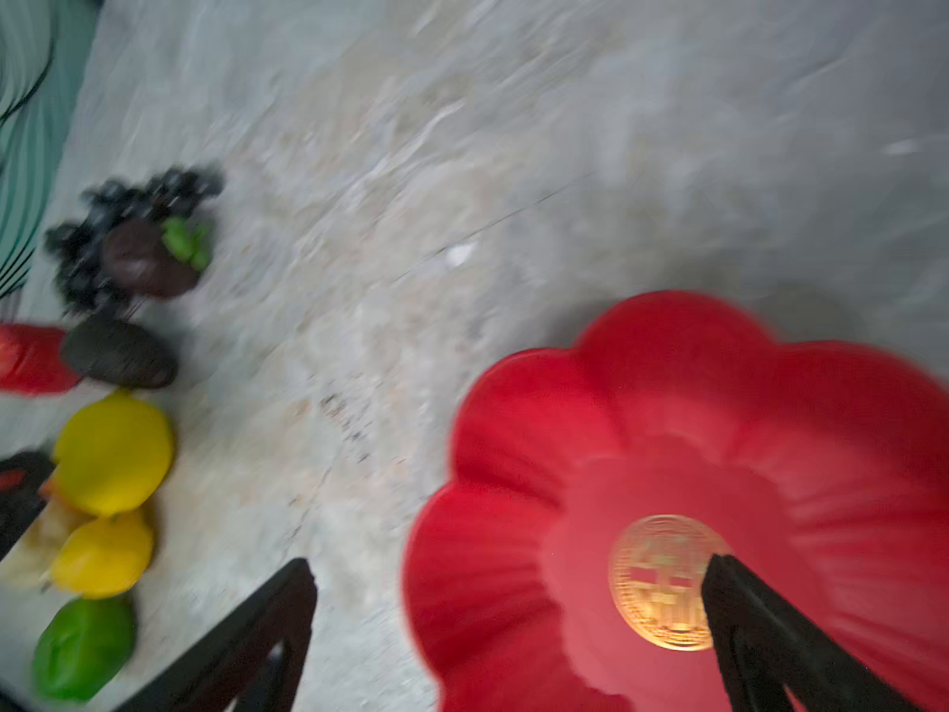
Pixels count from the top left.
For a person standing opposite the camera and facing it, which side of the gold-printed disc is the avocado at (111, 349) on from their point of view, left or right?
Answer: Right.
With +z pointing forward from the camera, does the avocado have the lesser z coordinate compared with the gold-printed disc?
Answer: No.
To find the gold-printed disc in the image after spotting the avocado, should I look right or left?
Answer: Right.
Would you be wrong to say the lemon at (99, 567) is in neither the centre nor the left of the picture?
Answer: Yes.
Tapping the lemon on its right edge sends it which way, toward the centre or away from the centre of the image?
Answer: Away from the centre.
